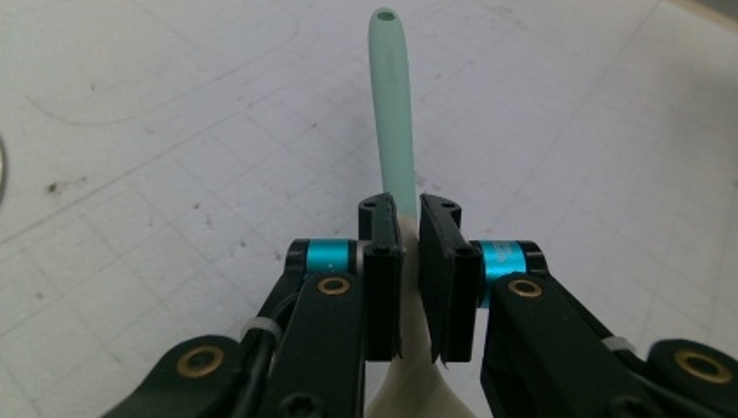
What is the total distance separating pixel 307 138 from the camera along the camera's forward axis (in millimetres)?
181

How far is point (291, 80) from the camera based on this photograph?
20.2 centimetres

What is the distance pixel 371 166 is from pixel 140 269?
0.102 meters

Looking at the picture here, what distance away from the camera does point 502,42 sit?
0.264 metres

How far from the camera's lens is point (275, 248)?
146mm

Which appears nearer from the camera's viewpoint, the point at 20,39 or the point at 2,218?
the point at 2,218

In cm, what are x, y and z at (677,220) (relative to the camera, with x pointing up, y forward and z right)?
(-0.6, 19.3, 15.9)

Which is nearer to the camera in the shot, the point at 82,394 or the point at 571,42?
the point at 82,394

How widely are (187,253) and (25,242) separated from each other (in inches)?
2.12

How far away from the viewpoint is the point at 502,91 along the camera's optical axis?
23.0 centimetres

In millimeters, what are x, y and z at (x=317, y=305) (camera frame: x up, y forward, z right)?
(-16, 62, -8)

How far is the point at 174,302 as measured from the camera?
0.128 m

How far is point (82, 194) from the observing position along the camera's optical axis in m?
0.145

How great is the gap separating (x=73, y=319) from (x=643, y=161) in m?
0.277

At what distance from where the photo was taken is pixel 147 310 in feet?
0.411

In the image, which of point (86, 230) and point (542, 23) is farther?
point (542, 23)

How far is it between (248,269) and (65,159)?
90mm
